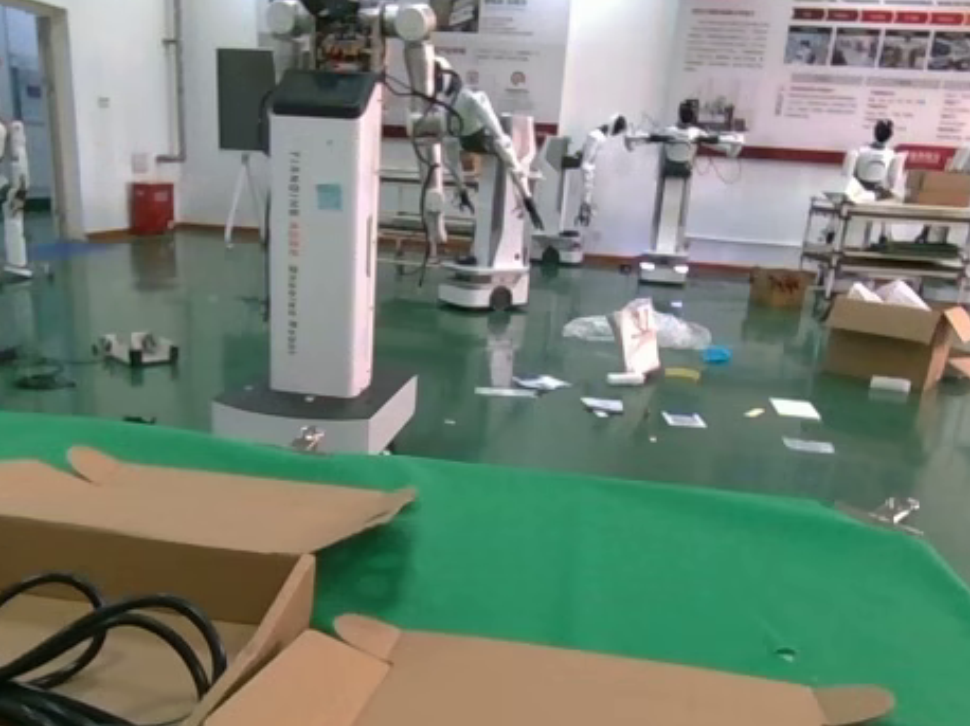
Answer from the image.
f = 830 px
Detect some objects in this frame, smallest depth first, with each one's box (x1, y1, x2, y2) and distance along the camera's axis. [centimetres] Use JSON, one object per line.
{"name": "clear plastic bag", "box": [563, 313, 712, 349], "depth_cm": 521.6}
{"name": "white humanoid robot", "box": [409, 44, 542, 309], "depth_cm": 570.3}
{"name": "white humanoid robot", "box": [824, 119, 906, 248], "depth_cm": 607.4}
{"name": "white humanoid robot", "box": [625, 99, 743, 286], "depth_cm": 668.3}
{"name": "red box", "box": [129, 182, 176, 235], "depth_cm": 706.3}
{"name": "white humanoid robot", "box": [534, 114, 629, 267], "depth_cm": 708.7}

